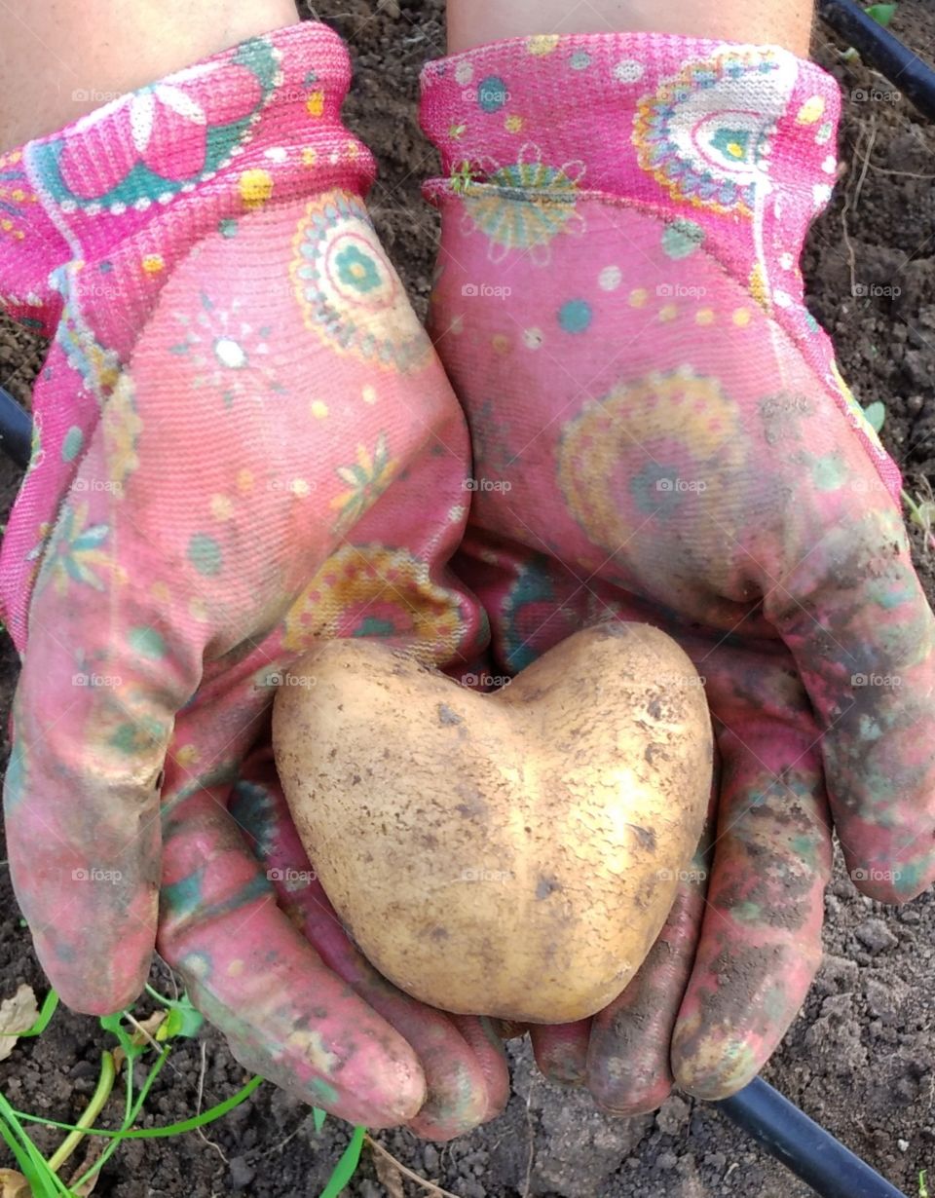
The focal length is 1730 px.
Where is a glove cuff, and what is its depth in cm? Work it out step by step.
Location: (648, 134)
Edge pixels: (425, 92), (835, 170)
Span in pixels = sqrt((835 - 425)^2 + (170 - 92)^2) = 417 px
Physical span ≈ 9.5 cm
Distance from the camera = focal length * physical span / span in pixels = 1730 * 9.5 / 417 = 39.4 cm
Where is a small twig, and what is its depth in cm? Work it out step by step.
Location: (199, 1104)
Edge pixels: (202, 1041), (224, 1163)
Span in pixels = sqrt((224 - 202)^2 + (1163 - 1041)^2) = 124 px
Physical span ≈ 3.3 cm
Distance from the camera = focal length * physical span / span in pixels = 1730 * 3.3 / 124 = 46.0 cm
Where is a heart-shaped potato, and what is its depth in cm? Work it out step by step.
Location: (500, 812)
Edge pixels: (288, 795), (697, 831)
Span in pixels = sqrt((697 - 288)^2 + (831 - 795)^2) = 411 px
Physical span ≈ 8.7 cm
Distance from the camera = focal length * physical span / span in pixels = 1730 * 8.7 / 411 = 36.6 cm
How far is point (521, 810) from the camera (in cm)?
36.3
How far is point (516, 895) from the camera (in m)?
0.358
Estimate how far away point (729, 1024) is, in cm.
36.8
